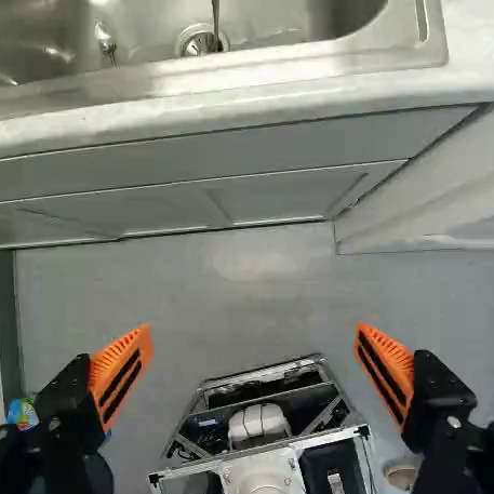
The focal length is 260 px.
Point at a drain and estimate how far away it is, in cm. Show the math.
Pixel: (196, 40)
Edges: (177, 42), (226, 37)
Size in the image = √((226 - 177)² + (42 - 37)²) = 49 px
Actual size ≈ 9.5 cm
Distance = focal length · actual size / size in the image = 260 · 9.5 / 49 = 50.4 cm
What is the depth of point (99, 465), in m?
1.179
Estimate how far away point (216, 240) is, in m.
1.123
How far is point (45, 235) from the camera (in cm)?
91.8
